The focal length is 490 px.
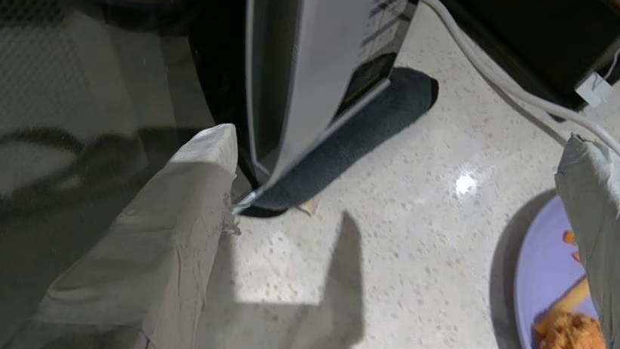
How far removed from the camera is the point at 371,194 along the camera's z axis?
293mm

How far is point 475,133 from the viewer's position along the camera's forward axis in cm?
33.1

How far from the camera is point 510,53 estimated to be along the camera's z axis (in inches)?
15.09

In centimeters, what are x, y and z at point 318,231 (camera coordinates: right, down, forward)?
(0.5, 3.3, 27.8)

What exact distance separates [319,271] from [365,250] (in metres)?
0.029

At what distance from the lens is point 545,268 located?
0.279 metres

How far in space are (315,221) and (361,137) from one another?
0.208 ft

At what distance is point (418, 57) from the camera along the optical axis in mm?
364

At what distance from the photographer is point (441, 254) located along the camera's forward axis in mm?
281

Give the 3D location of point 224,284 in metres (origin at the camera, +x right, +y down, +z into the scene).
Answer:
(-0.044, 0.057, 0.258)

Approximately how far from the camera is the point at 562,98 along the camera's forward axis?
1.205 feet

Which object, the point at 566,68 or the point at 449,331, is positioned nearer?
the point at 449,331

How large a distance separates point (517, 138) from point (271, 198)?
7.31 inches

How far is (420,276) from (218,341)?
0.375 ft

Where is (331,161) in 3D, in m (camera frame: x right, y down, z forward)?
(0.013, -0.008, 0.293)

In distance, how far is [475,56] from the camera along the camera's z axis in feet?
1.203

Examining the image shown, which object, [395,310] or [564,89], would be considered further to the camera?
[564,89]

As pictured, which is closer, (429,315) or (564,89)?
(429,315)

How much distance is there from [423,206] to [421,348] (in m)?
0.084

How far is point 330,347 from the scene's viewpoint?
0.806 feet

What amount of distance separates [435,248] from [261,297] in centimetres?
10.4
